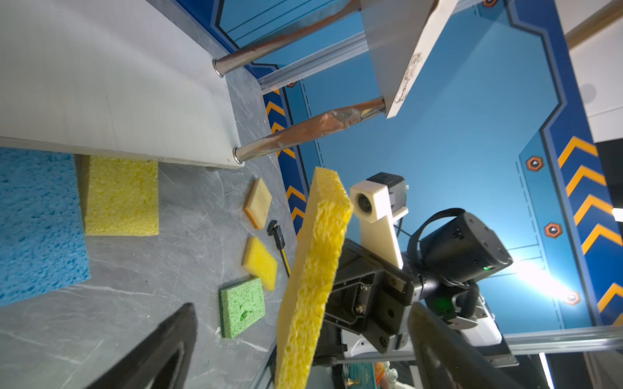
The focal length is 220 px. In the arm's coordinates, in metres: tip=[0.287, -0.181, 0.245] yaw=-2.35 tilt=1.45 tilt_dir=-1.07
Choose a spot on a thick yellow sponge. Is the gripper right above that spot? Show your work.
Thick yellow sponge: at (329, 207)
Going straight down, the gripper lands: left of the image
Offset right in the image ≈ -0.024 m (measured parallel to the ground, though from here the point appears right of the landing spot)
Offset up in the image ≈ 0.033 m
Image right, in the arm's axes = (cos(yaw), sin(yaw)) = (cos(-2.35), sin(-2.35)) = (-0.703, -0.711)
Image up, in the arm's axes = (-sin(yaw), cos(yaw)) = (0.711, -0.703)
Move = offset right × image right + offset up × image up = -0.024 × (-0.703, -0.711) + 0.033 × (0.711, -0.703) = (0.040, -0.006) m
Target = tip + move = (0.287, -0.181) + (0.040, -0.006) = (0.327, -0.187) m
Length of the move = √(0.040² + (-0.006)²) = 0.040 m
Lined up (within 0.02 m)? 0.040 ≥ 0.02, so no
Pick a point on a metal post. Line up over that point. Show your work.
Metal post: at (338, 119)
Going straight down, the gripper lands: left of the image
Offset right in the image ≈ 0.087 m
Offset up in the image ≈ 0.297 m
Image right, in the arm's axes = (cos(yaw), sin(yaw)) = (cos(-2.35), sin(-2.35)) = (-0.703, -0.711)
Image up, in the arm's axes = (-sin(yaw), cos(yaw)) = (0.711, -0.703)
Move = offset right × image right + offset up × image up = 0.087 × (-0.703, -0.711) + 0.297 × (0.711, -0.703) = (0.150, -0.271) m
Target = tip + move = (0.287, -0.181) + (0.150, -0.271) = (0.437, -0.452) m
Length of the move = √(0.150² + (-0.271)²) = 0.310 m
Lined up already (within 0.02 m)? 0.310 ≥ 0.02, so no
